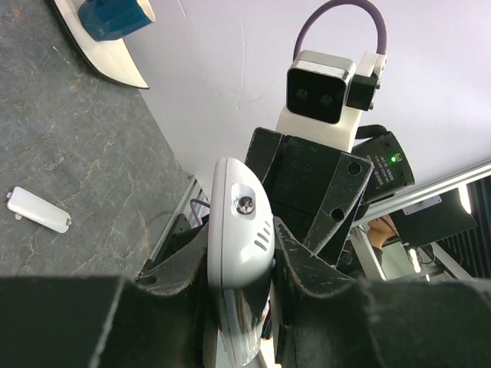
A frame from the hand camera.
In reality, the white battery cover is 1.0 in wide.
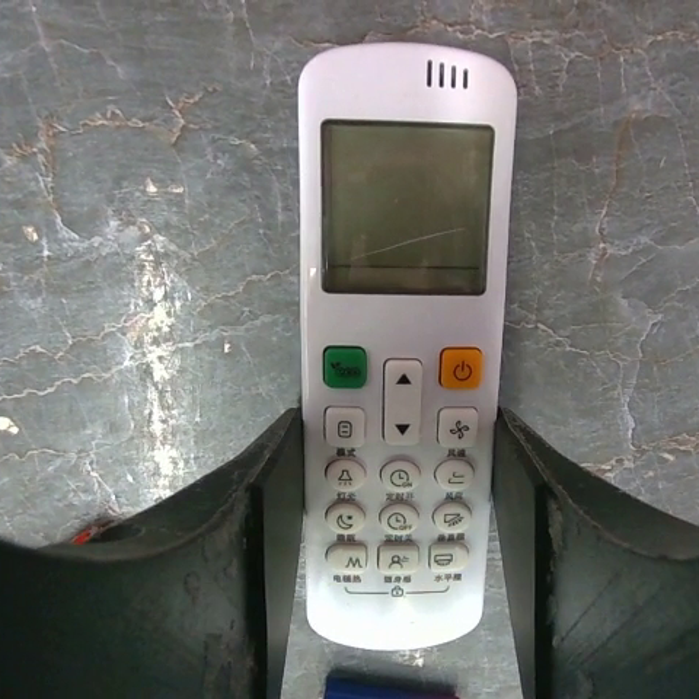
In reality, the white remote control is 1.8 in wide.
